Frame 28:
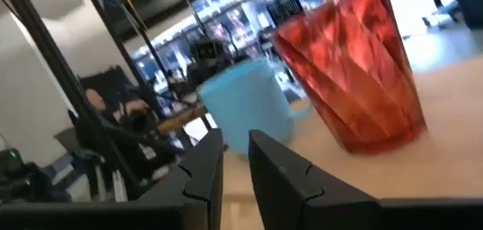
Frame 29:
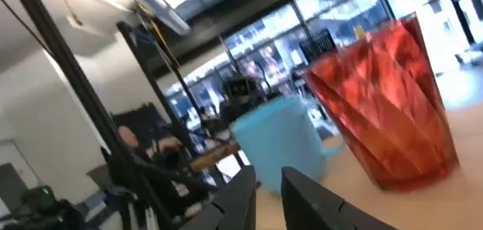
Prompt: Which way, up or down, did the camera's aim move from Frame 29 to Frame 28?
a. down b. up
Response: a. down

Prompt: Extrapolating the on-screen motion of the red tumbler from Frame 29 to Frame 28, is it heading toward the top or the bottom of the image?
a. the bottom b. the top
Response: b. the top

